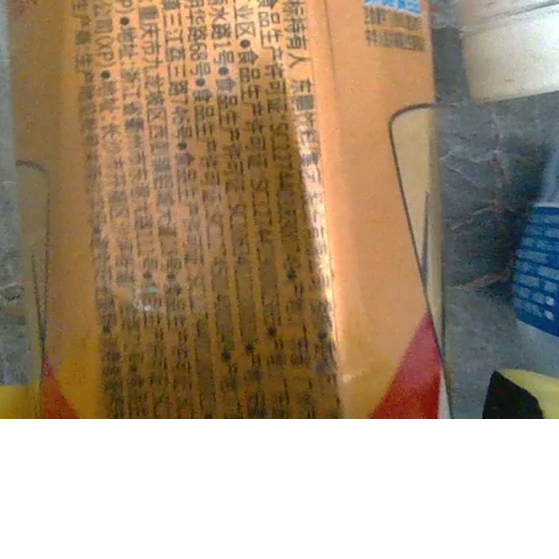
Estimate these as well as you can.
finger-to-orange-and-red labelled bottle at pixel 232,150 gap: 5 cm
